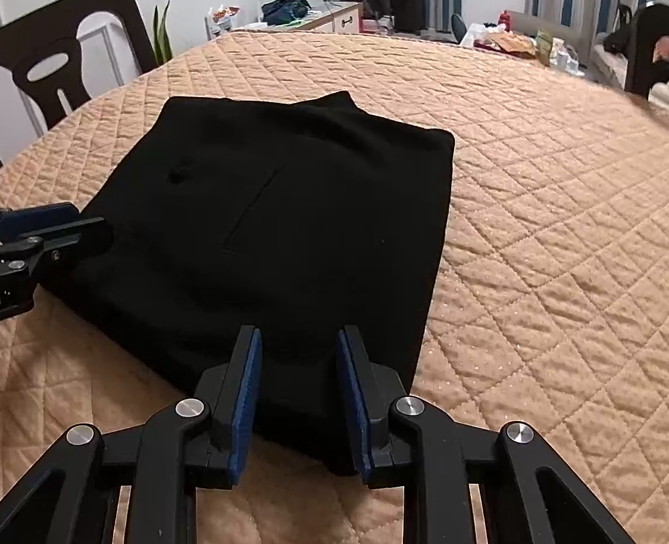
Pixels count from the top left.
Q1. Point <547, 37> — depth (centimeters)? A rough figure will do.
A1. 116

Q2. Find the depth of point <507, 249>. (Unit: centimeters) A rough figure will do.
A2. 18

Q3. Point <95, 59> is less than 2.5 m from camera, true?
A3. Yes

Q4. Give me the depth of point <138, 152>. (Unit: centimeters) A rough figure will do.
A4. 21

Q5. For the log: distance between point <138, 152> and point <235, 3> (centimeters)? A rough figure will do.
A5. 216

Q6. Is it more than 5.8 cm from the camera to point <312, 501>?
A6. Yes

